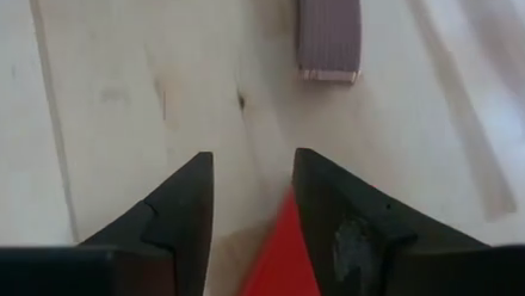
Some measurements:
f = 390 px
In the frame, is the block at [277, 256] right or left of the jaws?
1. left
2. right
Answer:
2.
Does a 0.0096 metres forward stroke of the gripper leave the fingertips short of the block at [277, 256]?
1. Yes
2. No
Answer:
1.
